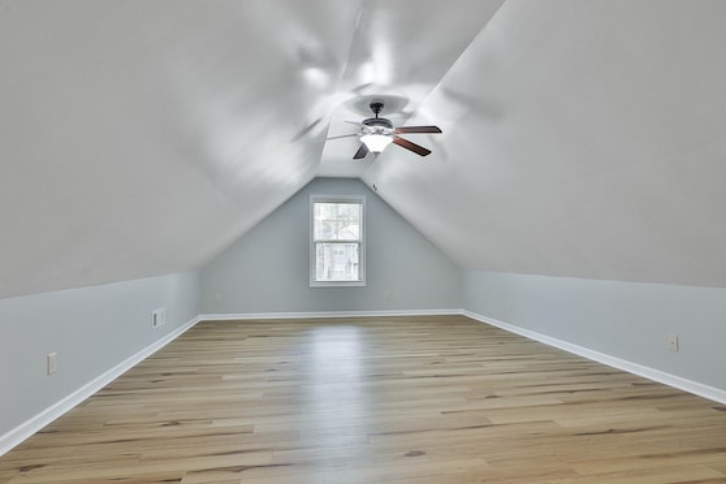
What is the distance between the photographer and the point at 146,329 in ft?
12.4

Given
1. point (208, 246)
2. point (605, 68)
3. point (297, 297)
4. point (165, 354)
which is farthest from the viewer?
point (297, 297)

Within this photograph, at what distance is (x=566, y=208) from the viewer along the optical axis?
299cm

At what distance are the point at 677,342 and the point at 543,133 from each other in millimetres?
1882

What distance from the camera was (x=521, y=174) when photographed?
9.91 feet

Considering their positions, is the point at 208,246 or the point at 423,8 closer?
the point at 423,8

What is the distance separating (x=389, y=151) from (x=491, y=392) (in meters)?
2.76

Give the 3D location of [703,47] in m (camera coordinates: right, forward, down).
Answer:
(1.28, 1.50, -0.73)

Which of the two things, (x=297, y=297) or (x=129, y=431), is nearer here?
(x=129, y=431)

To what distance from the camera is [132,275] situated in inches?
129

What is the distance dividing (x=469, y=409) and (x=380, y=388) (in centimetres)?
67

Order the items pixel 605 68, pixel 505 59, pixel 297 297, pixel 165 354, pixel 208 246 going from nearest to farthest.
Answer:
pixel 605 68, pixel 505 59, pixel 165 354, pixel 208 246, pixel 297 297

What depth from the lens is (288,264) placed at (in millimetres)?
6147

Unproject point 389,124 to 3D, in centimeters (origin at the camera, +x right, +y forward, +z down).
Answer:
(22, 324, -96)

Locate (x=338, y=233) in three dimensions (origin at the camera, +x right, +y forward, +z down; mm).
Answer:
(-393, 6391, -132)

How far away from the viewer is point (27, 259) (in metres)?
1.77

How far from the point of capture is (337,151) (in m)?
4.78

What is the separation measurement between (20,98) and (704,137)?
252 cm

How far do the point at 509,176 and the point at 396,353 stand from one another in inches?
78.3

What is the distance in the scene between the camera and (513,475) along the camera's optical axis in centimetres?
166

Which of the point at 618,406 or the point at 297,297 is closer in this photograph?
the point at 618,406

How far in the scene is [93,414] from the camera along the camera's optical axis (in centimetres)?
233

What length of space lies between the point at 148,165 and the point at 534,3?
2006mm
